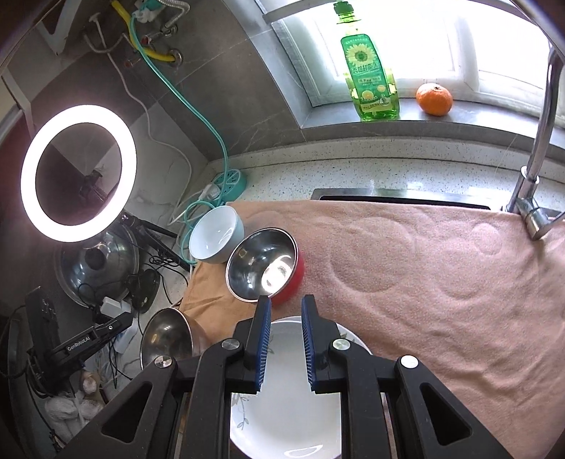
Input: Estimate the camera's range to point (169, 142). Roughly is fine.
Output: 554mm
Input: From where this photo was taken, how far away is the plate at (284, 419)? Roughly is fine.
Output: 194mm
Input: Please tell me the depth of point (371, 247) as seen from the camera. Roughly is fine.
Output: 291mm
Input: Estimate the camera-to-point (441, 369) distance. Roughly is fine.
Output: 162mm
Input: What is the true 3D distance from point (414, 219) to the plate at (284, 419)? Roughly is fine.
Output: 321mm
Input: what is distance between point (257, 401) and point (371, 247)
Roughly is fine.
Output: 255mm
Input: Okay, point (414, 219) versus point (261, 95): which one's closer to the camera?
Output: point (414, 219)
